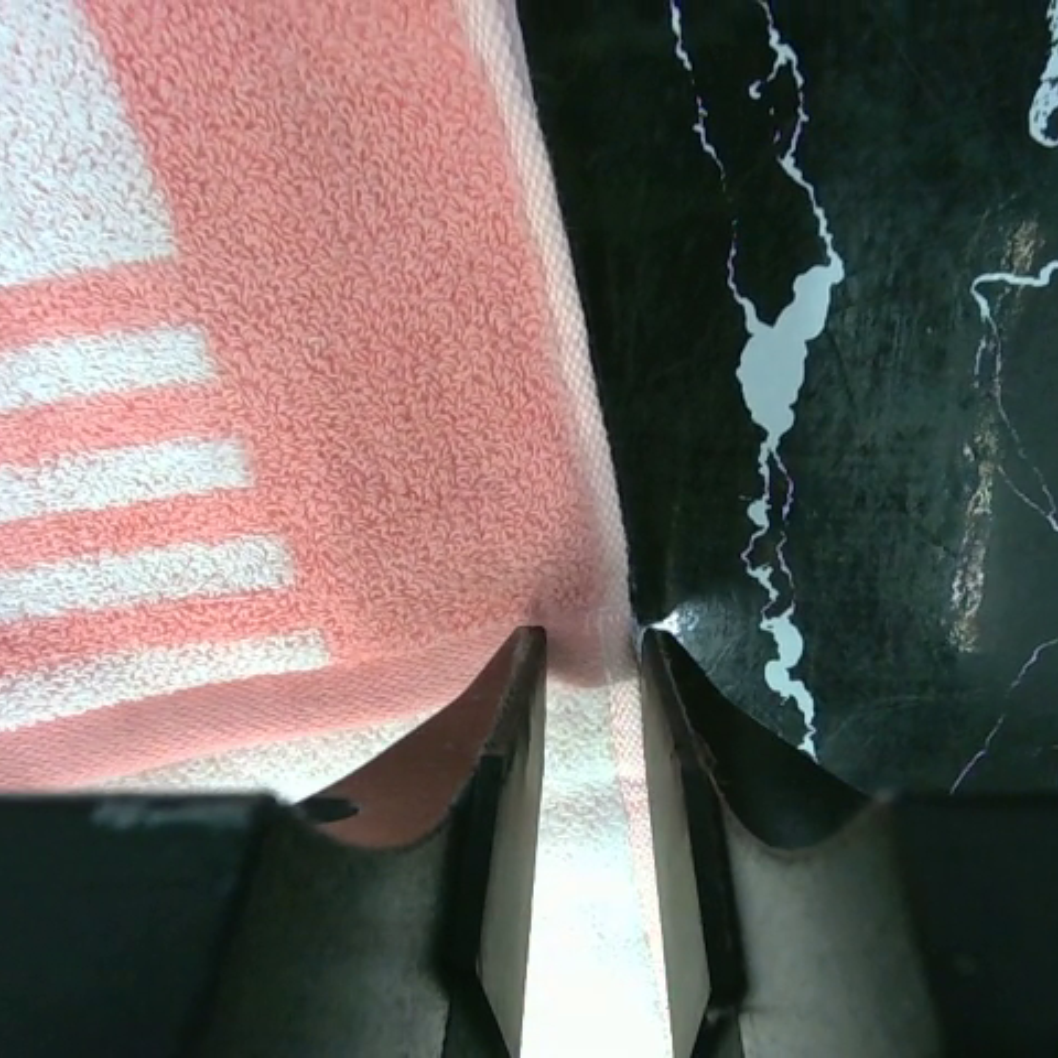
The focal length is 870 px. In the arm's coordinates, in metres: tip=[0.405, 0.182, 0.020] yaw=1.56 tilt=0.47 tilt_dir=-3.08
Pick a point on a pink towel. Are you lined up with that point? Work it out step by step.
Pink towel: at (247, 452)
Where the gripper would land: (592, 635)
Error right in the picture ~ -0.053 m
Error up in the picture ~ 0.036 m
Picture right, in the arm's axes = (cos(yaw), sin(yaw)) = (cos(1.56), sin(1.56)) = (0.011, 1.000)
Picture up, in the arm's axes = (-sin(yaw), cos(yaw)) = (-1.000, 0.011)
Move = error right * picture right + error up * picture up = -0.053 * (0.011, 1.000) + 0.036 * (-1.000, 0.011) = (-0.037, -0.053) m
Target = tip + move = (0.405, 0.182) + (-0.037, -0.053) = (0.368, 0.129) m
Distance to move = sqrt((-0.037)**2 + (-0.053)**2) = 0.065 m
Lined up (within 0.02 m)? 0.065 >= 0.02, so no
